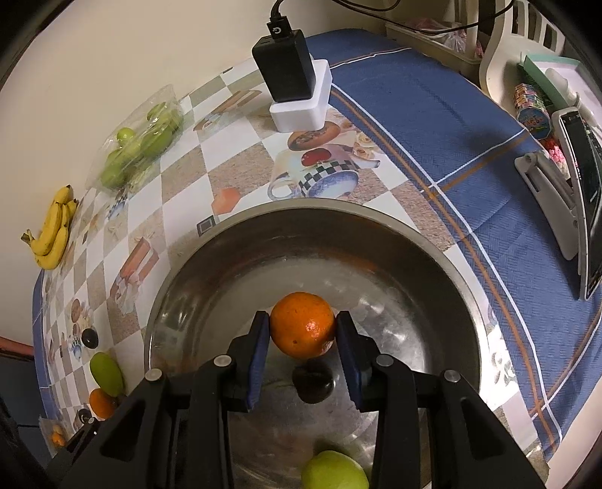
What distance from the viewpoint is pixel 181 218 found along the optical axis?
0.209m

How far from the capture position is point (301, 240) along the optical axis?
0.157m

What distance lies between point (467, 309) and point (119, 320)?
319 mm

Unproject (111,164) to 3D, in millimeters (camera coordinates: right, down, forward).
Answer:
(-267, -133, 226)

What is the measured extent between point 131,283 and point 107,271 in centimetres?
7.1

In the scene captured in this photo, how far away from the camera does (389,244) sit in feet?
0.420

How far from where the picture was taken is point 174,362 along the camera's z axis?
0.152m

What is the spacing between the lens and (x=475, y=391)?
0.172ft

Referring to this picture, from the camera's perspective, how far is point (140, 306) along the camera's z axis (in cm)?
19.5

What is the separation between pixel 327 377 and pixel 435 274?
85 millimetres

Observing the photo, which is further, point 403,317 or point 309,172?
point 309,172

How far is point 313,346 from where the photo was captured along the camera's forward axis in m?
0.107

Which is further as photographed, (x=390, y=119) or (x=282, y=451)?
(x=390, y=119)

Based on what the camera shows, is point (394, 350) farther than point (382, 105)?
No

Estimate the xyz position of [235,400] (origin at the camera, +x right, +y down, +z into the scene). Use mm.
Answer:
(-21, 47, 64)

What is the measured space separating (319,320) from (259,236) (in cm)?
7.6

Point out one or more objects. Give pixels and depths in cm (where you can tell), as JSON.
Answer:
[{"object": "dark plum", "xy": [313, 380], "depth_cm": 12.1}, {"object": "green fruit", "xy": [333, 470]}]

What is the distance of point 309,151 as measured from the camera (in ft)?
0.632
